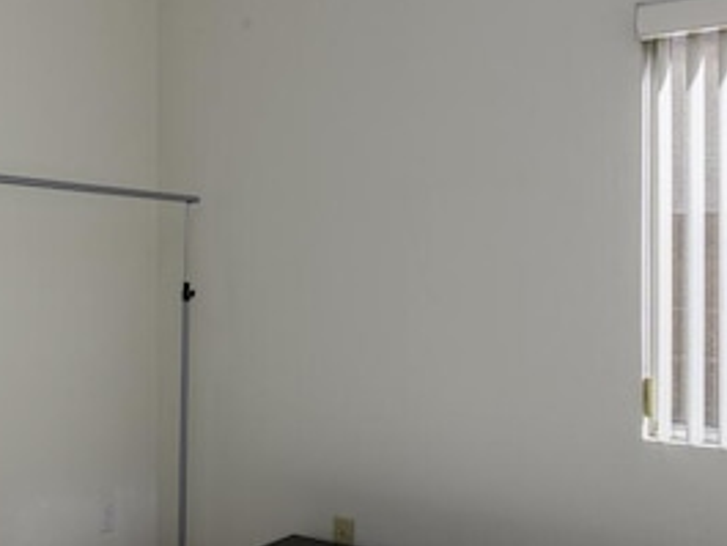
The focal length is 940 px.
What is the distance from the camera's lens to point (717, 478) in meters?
2.51

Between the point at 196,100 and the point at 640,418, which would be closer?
the point at 640,418

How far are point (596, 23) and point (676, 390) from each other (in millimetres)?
1016

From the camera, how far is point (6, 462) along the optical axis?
2.89 m

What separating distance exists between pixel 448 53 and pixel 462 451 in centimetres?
120

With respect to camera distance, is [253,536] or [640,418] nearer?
[640,418]

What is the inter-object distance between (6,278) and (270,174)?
3.11ft

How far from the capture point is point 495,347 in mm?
2814

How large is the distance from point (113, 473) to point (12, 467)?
467 millimetres

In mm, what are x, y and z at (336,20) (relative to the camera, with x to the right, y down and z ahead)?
(-97, -828, 3074)

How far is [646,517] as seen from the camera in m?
2.59

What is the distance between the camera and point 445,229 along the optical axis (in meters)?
2.89

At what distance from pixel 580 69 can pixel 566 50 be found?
0.23 ft

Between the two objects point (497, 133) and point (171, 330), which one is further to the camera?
point (171, 330)

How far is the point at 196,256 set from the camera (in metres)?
3.40

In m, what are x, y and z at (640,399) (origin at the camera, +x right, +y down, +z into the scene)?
(0.72, 0.33, 2.61)

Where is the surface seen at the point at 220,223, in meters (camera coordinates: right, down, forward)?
(-0.52, -0.18, 3.34)

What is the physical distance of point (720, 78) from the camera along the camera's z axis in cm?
254

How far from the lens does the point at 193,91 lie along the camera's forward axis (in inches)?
134

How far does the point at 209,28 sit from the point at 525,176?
1.32m

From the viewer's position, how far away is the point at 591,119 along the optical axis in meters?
2.66
